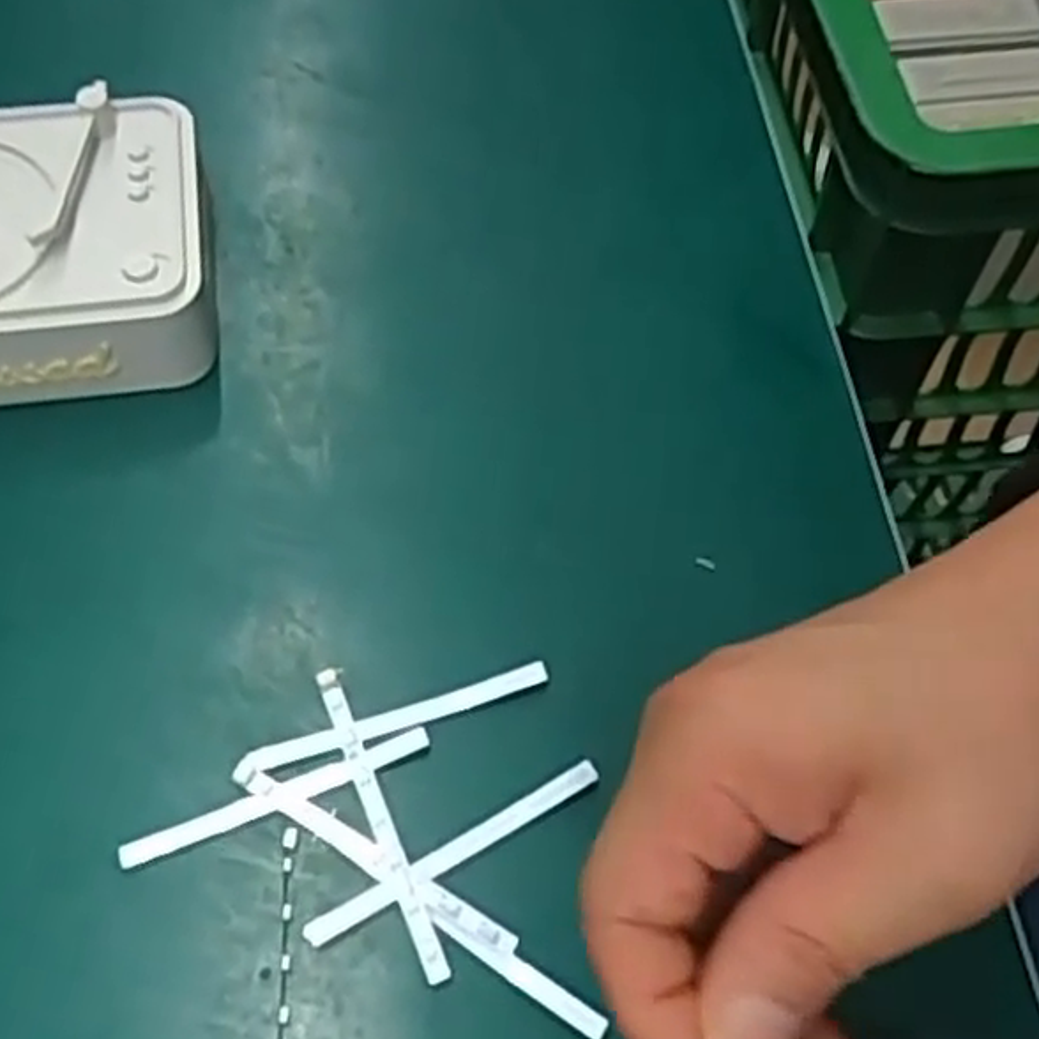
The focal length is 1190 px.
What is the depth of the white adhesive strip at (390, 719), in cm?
34.5
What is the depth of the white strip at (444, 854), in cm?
32.4
